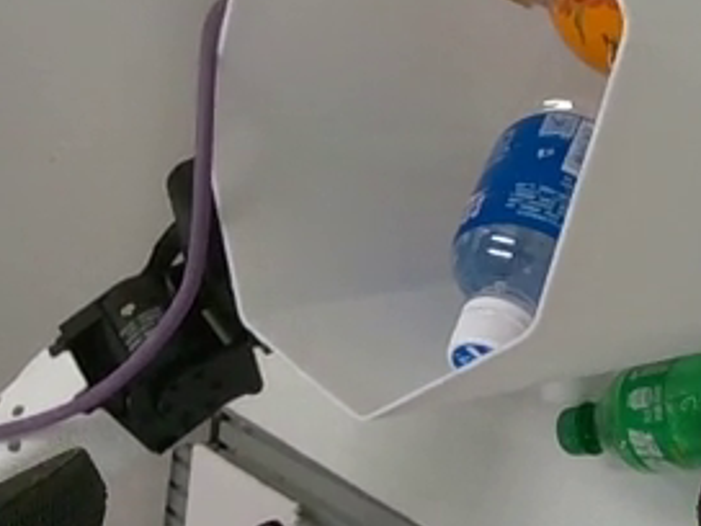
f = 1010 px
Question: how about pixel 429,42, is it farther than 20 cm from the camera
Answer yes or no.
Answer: yes

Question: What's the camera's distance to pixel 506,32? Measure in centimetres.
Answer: 45.7 cm.

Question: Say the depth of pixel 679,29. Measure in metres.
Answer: The depth is 0.277 m.

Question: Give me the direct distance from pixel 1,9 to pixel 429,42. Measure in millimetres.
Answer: Straight line: 555 mm.

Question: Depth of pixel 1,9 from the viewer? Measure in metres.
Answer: About 0.887 m from the camera.

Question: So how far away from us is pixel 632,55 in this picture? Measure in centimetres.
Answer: Estimated at 26.4 cm.

